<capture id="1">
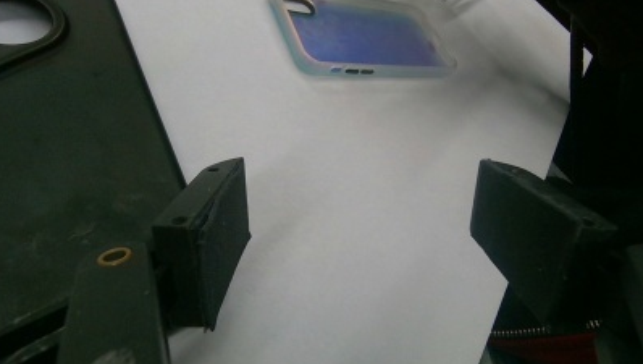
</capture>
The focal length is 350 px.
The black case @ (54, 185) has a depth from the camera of 11.6 centimeters.
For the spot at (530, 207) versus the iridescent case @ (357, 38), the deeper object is the iridescent case @ (357, 38).
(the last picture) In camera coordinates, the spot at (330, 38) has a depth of 23.7 centimeters.
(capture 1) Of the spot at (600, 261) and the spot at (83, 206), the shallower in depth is the spot at (600, 261).
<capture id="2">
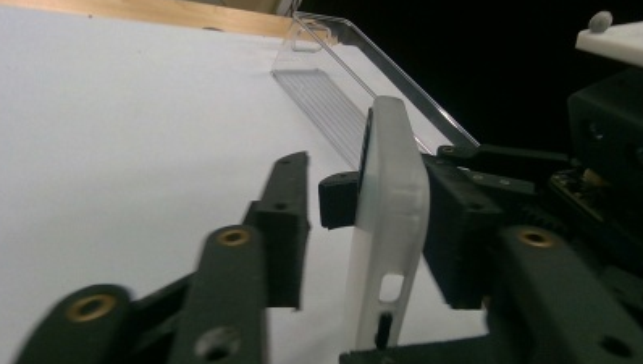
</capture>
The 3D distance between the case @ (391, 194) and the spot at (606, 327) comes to 4.3 centimeters.
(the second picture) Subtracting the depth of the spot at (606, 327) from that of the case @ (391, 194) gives 2.7 centimeters.
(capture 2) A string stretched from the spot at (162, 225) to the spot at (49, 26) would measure 21.4 centimeters.
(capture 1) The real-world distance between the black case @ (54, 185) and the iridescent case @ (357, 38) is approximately 20.7 centimeters.
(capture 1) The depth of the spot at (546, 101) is 34.3 centimeters.
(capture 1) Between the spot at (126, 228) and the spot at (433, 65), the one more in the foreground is the spot at (126, 228).
